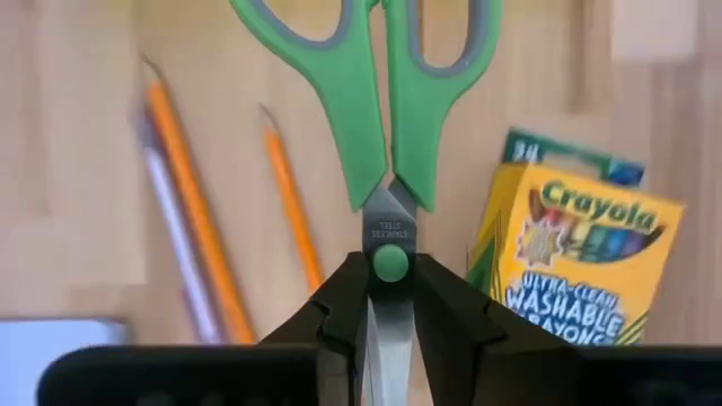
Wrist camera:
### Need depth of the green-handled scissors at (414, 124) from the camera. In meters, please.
0.100 meters.

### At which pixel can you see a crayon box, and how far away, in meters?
(578, 262), 0.157 meters

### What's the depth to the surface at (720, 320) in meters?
0.182 meters.

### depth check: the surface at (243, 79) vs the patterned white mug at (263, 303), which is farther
Not in the image.

